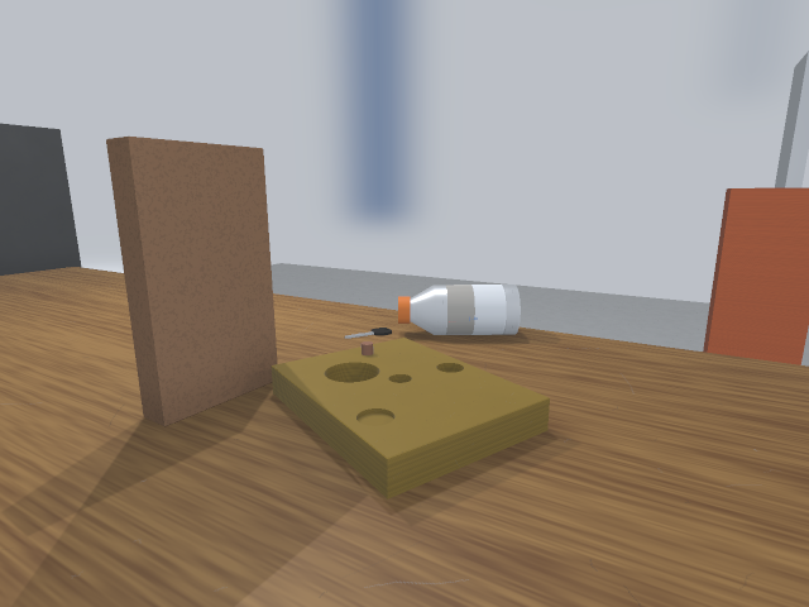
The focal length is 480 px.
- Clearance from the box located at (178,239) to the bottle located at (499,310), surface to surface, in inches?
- 6.1 in
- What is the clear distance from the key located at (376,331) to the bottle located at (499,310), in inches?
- 0.5 in
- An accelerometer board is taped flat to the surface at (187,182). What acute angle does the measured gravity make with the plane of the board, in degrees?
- 0°
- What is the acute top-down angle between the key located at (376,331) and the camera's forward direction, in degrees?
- 62°
